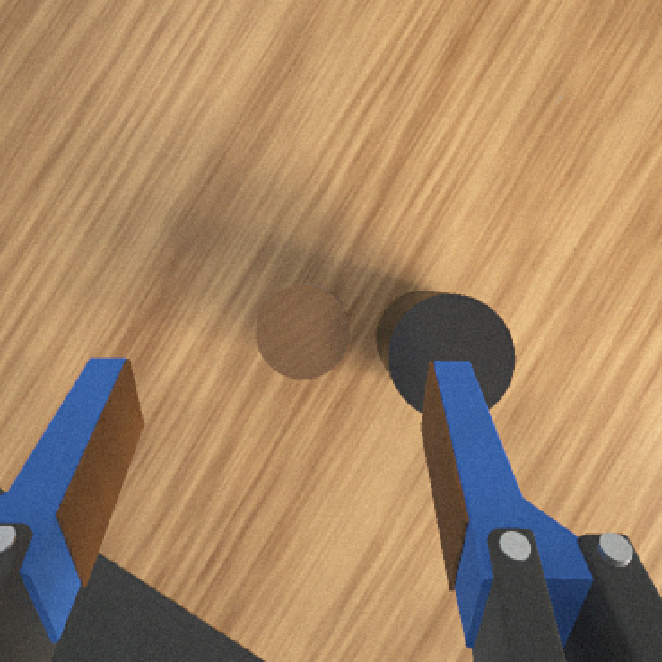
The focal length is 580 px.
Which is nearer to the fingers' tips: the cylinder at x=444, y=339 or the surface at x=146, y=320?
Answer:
Should be the cylinder at x=444, y=339.
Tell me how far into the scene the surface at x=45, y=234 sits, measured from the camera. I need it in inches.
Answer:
Its depth is about 11.7 inches.
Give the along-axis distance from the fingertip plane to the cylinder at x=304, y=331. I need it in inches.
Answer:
Roughly 3.5 inches ahead of the tips.
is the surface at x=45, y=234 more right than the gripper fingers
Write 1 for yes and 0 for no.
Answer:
0
